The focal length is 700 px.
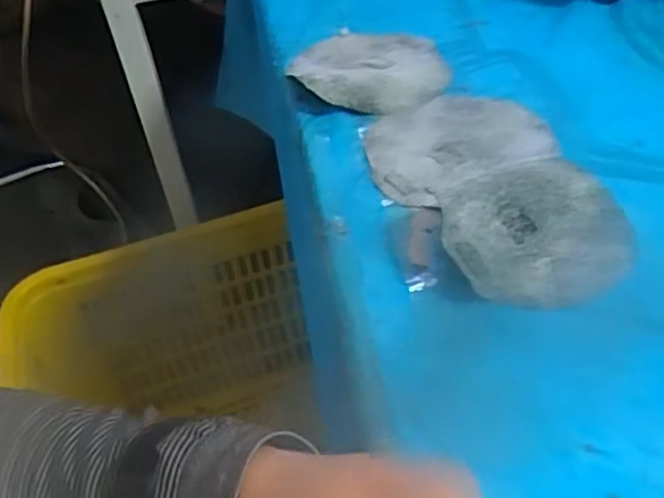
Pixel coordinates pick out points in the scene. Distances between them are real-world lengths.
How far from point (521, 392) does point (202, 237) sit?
2.575ft

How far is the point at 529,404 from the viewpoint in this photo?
0.389 metres

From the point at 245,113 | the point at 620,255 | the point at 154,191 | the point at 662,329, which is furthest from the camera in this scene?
the point at 154,191

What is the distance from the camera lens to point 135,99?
1014 millimetres

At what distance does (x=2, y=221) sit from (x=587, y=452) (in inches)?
51.55

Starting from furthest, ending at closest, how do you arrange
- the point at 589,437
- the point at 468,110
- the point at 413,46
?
the point at 413,46, the point at 468,110, the point at 589,437

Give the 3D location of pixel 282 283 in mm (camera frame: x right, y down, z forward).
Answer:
(-86, 60, 1220)

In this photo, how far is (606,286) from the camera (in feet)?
1.484

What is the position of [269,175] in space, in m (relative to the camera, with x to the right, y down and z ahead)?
(-0.104, -0.121, 1.165)

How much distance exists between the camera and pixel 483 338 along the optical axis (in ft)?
1.385

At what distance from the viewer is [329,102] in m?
0.607

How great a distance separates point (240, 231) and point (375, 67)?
1.699 feet

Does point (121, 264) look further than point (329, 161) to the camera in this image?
Yes

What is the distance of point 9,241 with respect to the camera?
4.661ft

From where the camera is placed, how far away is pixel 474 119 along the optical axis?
22.98 inches

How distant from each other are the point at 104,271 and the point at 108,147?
0.195m

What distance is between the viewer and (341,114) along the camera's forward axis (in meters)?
0.603

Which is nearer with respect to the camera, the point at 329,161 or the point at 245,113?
the point at 329,161

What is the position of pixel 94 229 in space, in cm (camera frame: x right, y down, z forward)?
(-49.1, -4.1, 145.1)

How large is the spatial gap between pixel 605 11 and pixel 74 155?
0.822 metres

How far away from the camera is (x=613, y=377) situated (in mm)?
402

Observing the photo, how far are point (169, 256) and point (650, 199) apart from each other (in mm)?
787

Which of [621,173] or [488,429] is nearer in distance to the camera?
[488,429]
